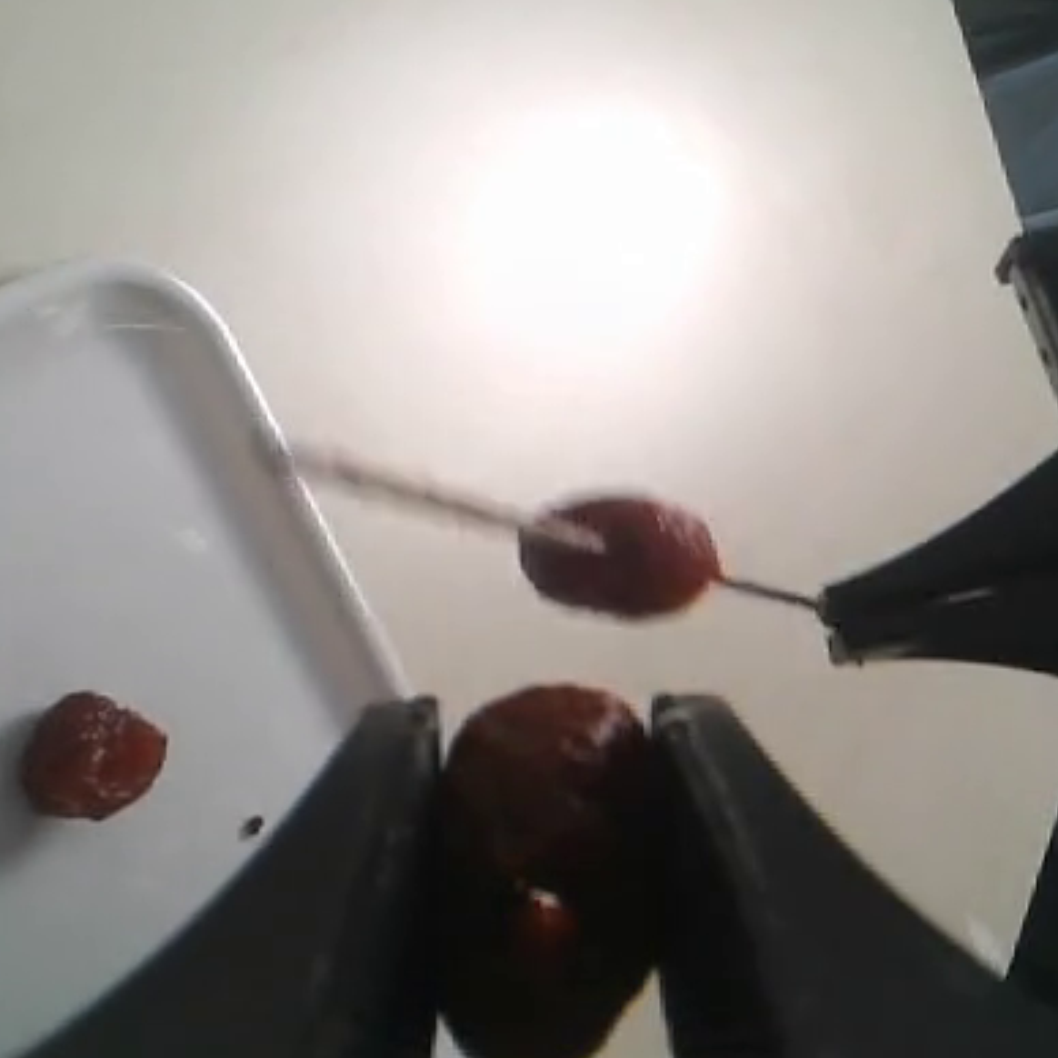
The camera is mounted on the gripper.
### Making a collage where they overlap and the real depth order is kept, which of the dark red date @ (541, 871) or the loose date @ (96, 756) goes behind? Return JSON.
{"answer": "the loose date"}

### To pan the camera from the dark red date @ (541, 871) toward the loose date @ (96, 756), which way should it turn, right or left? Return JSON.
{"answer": "left"}

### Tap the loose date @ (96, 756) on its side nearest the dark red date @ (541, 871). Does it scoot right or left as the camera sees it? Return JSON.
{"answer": "left"}

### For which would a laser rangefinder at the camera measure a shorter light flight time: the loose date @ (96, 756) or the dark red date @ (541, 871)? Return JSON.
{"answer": "the dark red date"}

